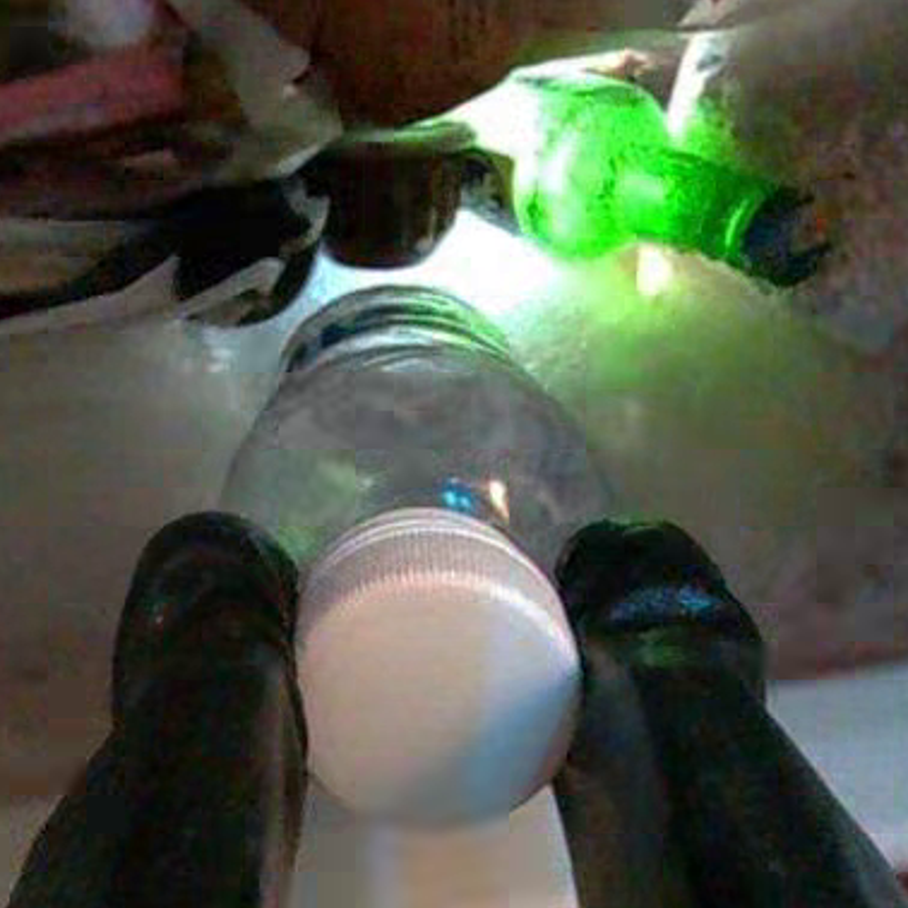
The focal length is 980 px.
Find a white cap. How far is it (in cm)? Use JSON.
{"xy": [438, 659], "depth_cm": 8.2}
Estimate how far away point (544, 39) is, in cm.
31.3
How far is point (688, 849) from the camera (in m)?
0.06
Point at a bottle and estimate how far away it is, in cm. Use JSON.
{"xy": [416, 474], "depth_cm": 12.4}
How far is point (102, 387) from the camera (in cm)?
27.1
